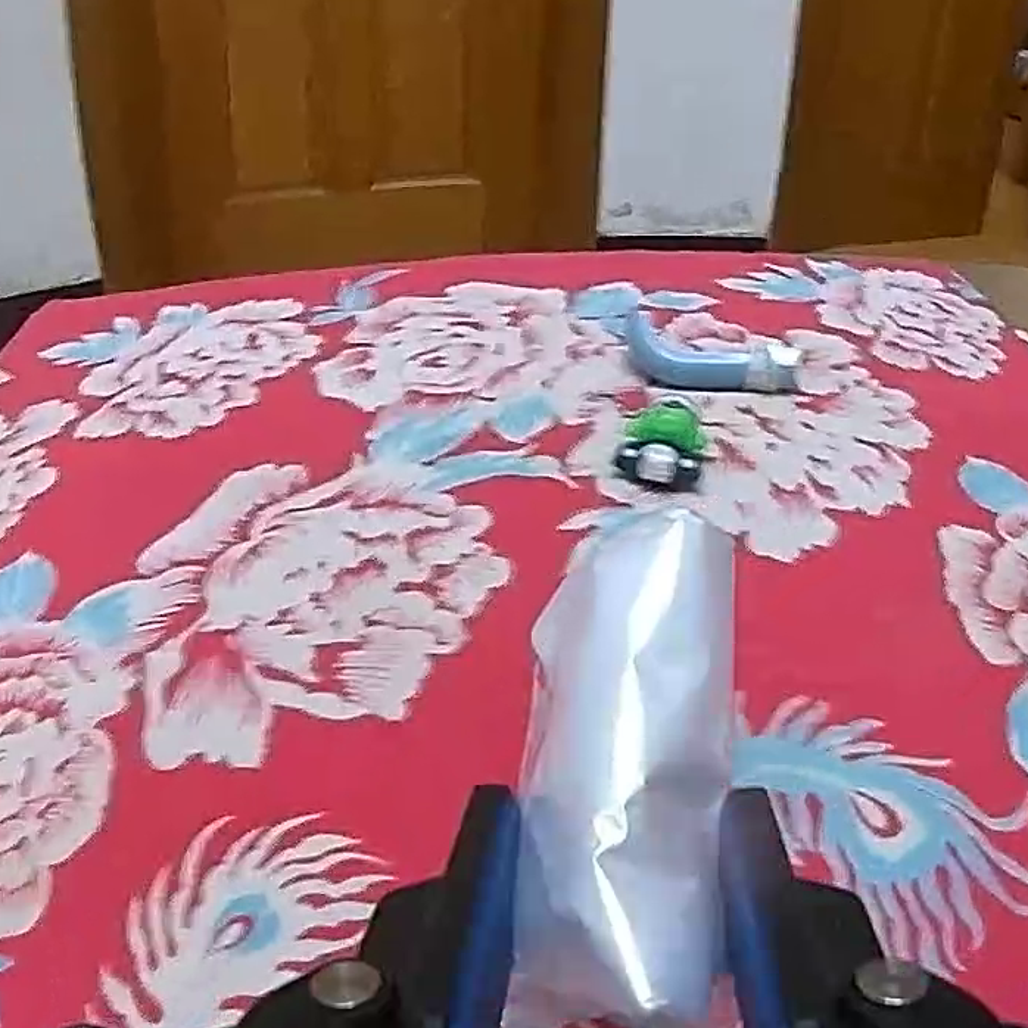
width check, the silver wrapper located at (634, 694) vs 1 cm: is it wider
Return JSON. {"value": true}
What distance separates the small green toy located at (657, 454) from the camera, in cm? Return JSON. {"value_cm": 30.2}
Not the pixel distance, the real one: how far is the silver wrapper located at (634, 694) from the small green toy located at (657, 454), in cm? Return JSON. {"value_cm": 19.9}
